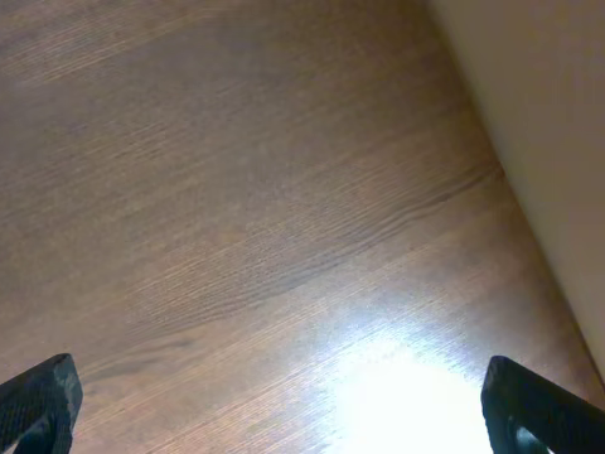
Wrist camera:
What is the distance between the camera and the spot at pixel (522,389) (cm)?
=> Depth: 8 cm.
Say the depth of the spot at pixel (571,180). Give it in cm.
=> The depth is 39 cm.
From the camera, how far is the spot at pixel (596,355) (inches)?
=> 18 in.
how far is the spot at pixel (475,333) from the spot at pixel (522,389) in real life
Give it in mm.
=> Around 397 mm, point to point.
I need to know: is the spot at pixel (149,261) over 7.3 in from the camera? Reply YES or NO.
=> YES
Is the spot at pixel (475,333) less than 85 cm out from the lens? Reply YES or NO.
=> YES
